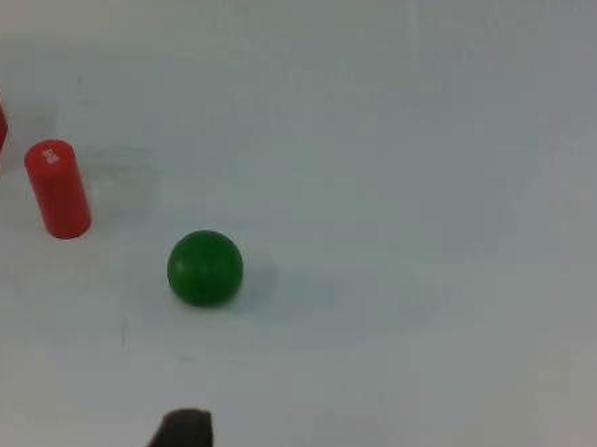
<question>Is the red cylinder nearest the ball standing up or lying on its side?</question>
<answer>It appears to be standing upright.</answer>
<question>Not the length, the width: how wide is the cylinder at (58, 186) (cm)?</question>
<answer>2.9cm</answer>
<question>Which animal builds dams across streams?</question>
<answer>The beaver.</answer>
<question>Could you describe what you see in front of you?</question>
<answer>I see a mostly bare, pale surface with a green ball and a red cylinder on its left side. Part of another red object shows at the left edge, and something dark and blurry pokes in at the bottom.</answer>
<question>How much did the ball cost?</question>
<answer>Can't tell from the photo.</answer>
